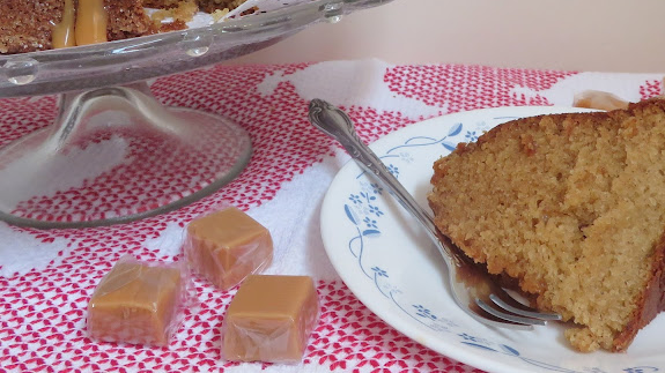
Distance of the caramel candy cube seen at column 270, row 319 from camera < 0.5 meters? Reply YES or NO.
YES

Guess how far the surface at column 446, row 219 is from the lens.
about 0.398 meters

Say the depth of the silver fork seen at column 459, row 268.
about 0.383 meters

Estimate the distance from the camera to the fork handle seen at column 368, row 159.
about 0.423 meters

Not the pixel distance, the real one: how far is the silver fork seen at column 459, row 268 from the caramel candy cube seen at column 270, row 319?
about 0.063 meters

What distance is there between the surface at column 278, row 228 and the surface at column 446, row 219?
about 0.067 meters

